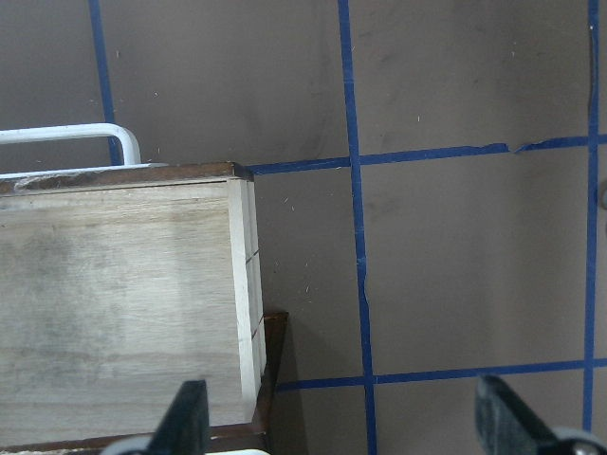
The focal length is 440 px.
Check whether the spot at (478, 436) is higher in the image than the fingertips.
no
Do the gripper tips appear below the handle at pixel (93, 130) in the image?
yes
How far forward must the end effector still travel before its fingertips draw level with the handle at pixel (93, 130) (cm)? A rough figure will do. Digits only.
15
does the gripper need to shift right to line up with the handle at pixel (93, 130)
no
